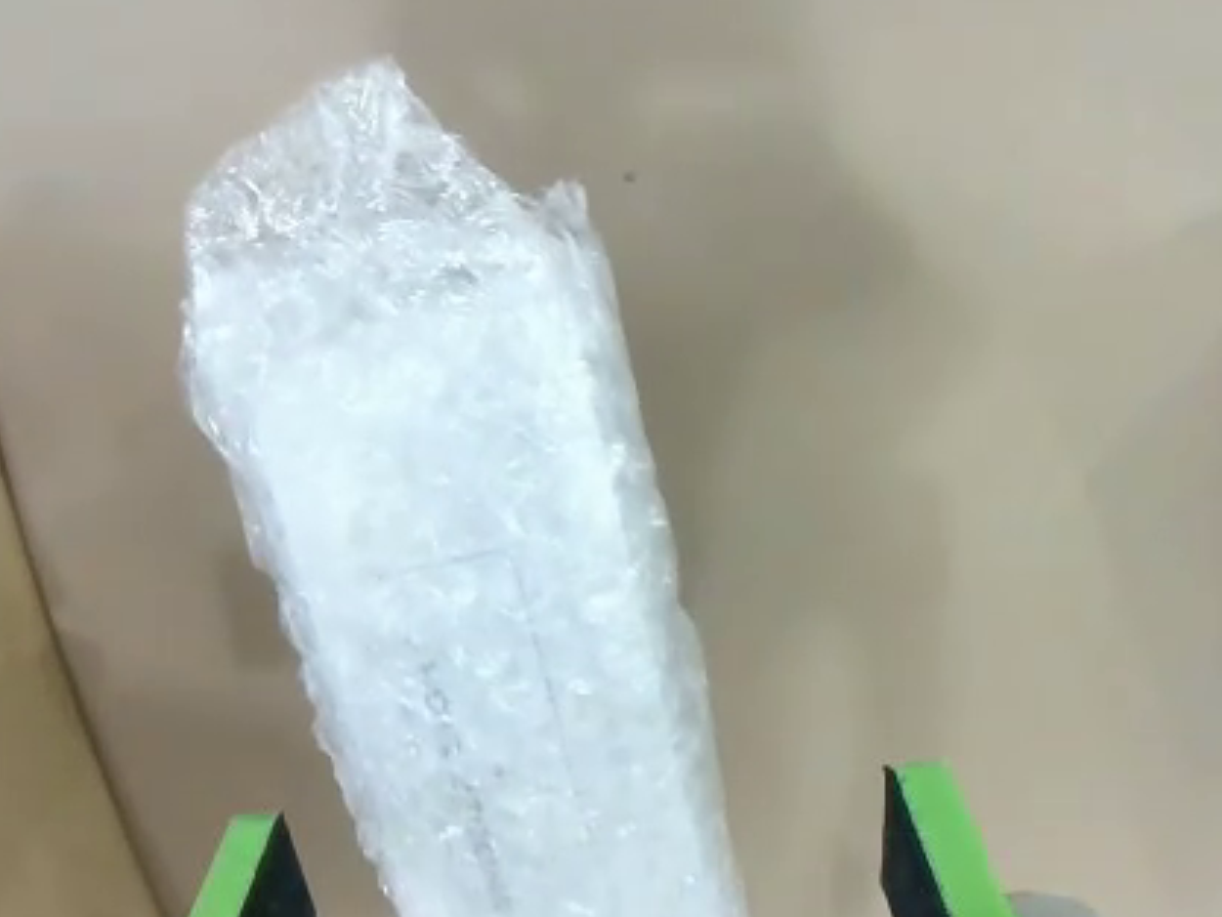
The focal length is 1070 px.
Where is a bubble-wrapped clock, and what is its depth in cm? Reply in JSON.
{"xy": [464, 733], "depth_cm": 15.1}
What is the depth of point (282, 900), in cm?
12.6
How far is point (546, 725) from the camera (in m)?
0.151
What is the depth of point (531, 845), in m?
0.156
